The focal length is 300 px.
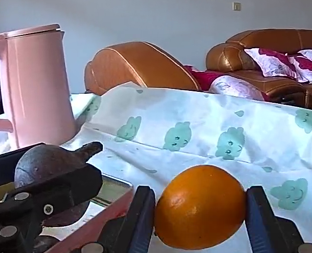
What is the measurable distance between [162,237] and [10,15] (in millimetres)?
2507

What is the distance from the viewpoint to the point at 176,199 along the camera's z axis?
0.112 metres

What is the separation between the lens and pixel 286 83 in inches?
87.64

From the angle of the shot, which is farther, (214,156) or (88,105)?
(88,105)

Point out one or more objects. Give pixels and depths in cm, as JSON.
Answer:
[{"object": "orange", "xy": [200, 206], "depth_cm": 10.8}]

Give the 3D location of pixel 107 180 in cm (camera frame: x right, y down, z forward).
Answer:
(-5.2, 5.8, 30.9)

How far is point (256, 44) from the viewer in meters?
2.726

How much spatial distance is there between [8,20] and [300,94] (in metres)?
2.505

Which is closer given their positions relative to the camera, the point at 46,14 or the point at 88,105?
the point at 88,105

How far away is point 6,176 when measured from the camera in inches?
6.72

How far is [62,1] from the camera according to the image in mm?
2227

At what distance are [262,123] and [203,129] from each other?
0.321 feet

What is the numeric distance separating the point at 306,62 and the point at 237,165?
2666 millimetres

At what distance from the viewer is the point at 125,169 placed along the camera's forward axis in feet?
1.308

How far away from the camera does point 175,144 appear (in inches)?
18.72

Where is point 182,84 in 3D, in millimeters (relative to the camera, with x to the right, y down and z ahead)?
(124, -198, 1373)

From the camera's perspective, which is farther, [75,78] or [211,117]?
[75,78]

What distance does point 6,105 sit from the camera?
48.8cm
